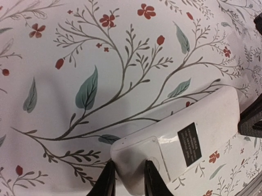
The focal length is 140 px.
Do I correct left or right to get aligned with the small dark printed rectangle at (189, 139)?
Right
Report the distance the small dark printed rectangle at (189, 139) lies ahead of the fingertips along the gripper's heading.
0.014 m
